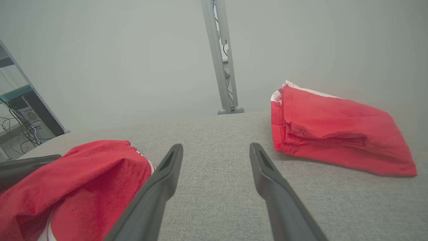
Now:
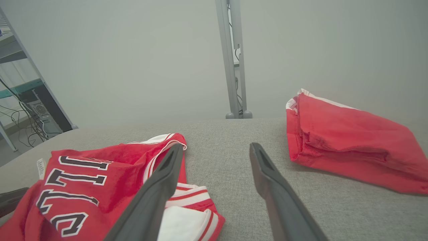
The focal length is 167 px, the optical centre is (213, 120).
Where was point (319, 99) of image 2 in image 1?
[303, 90]
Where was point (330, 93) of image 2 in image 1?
[318, 85]
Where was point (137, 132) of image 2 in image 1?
[127, 133]
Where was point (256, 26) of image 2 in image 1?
[242, 21]
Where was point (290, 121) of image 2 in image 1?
[274, 112]
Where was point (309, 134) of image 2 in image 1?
[291, 123]
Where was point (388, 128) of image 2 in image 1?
[368, 114]
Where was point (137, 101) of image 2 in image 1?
[128, 102]
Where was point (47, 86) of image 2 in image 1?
[36, 92]
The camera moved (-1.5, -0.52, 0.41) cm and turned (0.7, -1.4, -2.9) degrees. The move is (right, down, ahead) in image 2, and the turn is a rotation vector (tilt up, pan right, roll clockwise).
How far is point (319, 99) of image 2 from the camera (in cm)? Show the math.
Match in image 1: (303, 90)
Lens distortion: small
With the camera's turn undone = (303, 90) rotated by (-0.7, 1.4, 2.9) degrees = (310, 96)
Disparity in x = 310 - 319 = -9 px, too small to triangulate
Depth by eye: about 30.3 cm
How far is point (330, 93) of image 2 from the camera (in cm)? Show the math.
Match in image 1: (318, 85)
Lens distortion: small
With the camera's turn undone = (318, 85) rotated by (-0.7, 1.4, 2.9) degrees = (325, 92)
Disparity in x = 325 - 330 = -5 px, too small to triangulate
Depth by eye: about 61.5 cm
